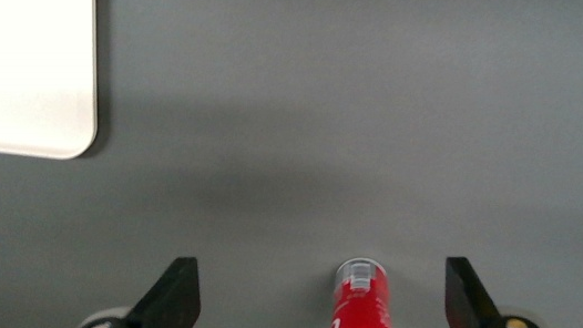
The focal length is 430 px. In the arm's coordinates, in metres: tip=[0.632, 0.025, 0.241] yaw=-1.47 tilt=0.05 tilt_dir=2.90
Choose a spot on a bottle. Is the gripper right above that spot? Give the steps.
Bottle: at (361, 325)
Where the gripper would land: (340, 128)
Gap right in the picture ≈ 0.018 m
Gap up in the picture ≈ -0.140 m
Picture right, in the arm's axes = (cos(yaw), sin(yaw)) = (cos(-1.47), sin(-1.47)) = (0.101, -0.995)
Picture up, in the arm's axes = (-sin(yaw), cos(yaw)) = (0.995, 0.101)
Move = gap right × picture right + gap up × picture up = 0.018 × (0.101, -0.995) + (-0.140) × (0.995, 0.101) = (-0.137, -0.032) m
Target = tip + move = (0.632, 0.025) + (-0.137, -0.032) = (0.495, -0.007) m
Distance to move = √((-0.137)² + (-0.032)²) = 0.141 m
Lined up (within 0.02 m)? 0.141 ≥ 0.02, so no
